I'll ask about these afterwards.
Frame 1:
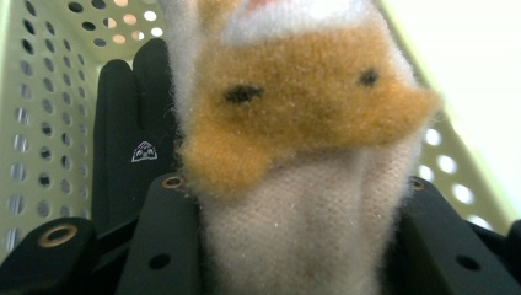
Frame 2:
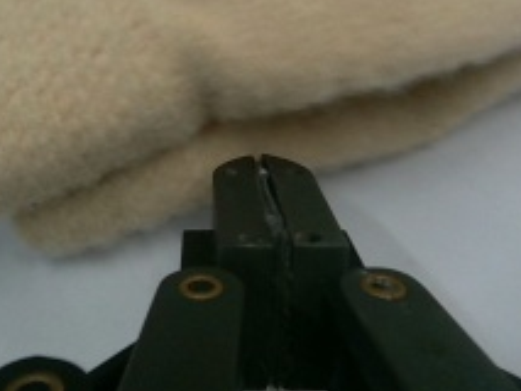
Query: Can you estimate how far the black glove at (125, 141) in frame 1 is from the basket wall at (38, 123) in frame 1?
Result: Approx. 4.4 centimetres.
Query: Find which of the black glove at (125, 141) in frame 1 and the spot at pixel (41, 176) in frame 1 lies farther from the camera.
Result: The black glove at (125, 141) in frame 1.
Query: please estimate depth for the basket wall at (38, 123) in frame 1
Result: Approx. 14.6 centimetres.
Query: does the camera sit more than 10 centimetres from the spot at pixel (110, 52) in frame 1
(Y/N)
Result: Y.
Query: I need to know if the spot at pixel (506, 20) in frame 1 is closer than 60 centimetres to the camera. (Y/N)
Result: Y.
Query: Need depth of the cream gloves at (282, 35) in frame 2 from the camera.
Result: Approx. 10.5 centimetres.
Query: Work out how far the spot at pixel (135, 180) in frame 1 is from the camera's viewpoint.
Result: Approx. 15.6 centimetres.
